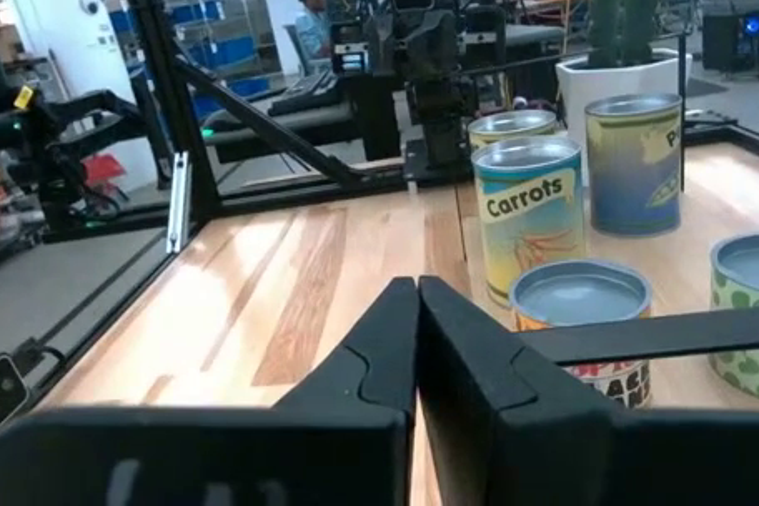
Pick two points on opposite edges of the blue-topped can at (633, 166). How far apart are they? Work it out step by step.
Physical size ≈ 11.1 cm
Endpoints: (633, 95), (633, 235)
Apparent size = 235 − 95 = 140 px
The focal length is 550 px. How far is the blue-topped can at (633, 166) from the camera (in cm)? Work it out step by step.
Distance from the camera = focal length × physical size / apparent size = 550 × 11.1 / 140 = 43.6 cm
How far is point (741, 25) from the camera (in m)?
3.943
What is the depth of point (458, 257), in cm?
53.9
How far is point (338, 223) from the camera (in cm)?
68.4
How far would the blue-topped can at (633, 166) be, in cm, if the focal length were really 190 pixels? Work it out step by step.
Distance from the camera = focal length × physical size / apparent size = 190 × 11.1 / 140 = 15.1 cm
